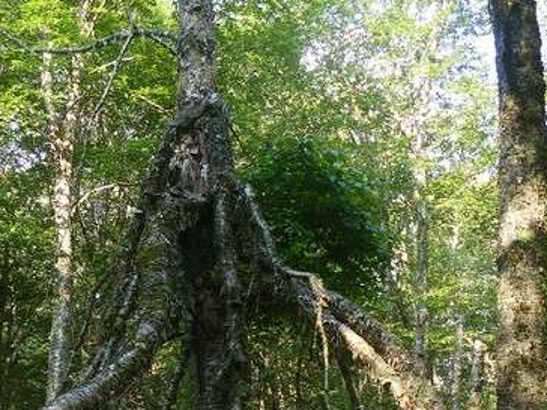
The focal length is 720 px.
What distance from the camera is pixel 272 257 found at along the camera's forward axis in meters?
7.03

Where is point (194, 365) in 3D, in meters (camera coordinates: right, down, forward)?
(-0.84, 1.72, 7.58)

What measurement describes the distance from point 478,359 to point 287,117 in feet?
37.7

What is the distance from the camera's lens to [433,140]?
73.1 ft

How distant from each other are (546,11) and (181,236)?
2161cm

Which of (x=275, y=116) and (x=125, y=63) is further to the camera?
(x=275, y=116)

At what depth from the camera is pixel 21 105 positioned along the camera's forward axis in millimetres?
14279

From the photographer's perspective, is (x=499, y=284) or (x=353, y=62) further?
(x=353, y=62)

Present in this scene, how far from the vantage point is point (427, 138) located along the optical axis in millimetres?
22238

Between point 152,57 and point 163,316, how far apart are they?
9.50m

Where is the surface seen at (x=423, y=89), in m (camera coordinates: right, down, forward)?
(4.34, -3.36, 22.74)

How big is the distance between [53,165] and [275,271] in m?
12.9

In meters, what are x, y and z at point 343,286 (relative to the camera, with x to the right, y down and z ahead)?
(1.09, 1.30, 11.68)

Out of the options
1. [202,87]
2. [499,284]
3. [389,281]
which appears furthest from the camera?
[389,281]

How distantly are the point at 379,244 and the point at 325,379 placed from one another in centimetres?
581

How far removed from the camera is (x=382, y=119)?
72.2 feet

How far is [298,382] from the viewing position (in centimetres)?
692

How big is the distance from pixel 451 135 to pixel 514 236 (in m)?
18.4

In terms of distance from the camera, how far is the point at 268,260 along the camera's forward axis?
7088mm

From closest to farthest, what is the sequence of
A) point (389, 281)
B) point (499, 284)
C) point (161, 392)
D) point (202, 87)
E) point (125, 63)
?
point (499, 284), point (202, 87), point (125, 63), point (161, 392), point (389, 281)

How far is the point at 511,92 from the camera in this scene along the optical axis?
5310 mm

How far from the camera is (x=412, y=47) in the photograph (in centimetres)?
2292
